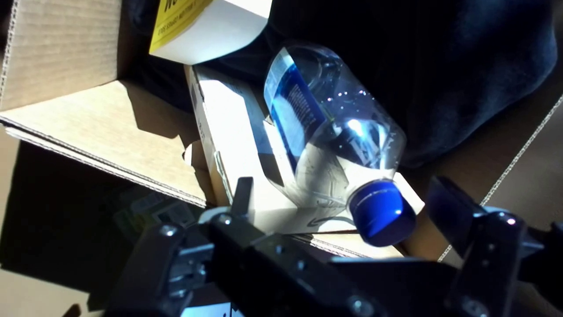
the blue cap width:
2.7 cm
